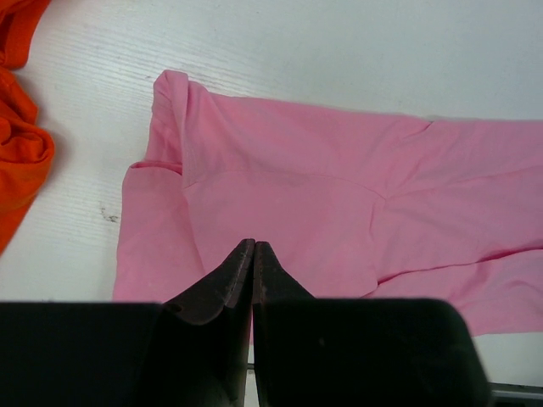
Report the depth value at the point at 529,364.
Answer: The camera sees the point at 529,364 at a depth of 46.6 centimetres.
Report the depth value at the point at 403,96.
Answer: The camera sees the point at 403,96 at a depth of 33.8 centimetres.
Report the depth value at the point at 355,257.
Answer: The camera sees the point at 355,257 at a depth of 36.7 centimetres.
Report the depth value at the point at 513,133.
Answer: The camera sees the point at 513,133 at a depth of 37.4 centimetres.
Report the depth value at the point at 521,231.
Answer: The camera sees the point at 521,231 at a depth of 40.9 centimetres.
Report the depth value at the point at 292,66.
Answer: The camera sees the point at 292,66 at a depth of 30.8 centimetres.
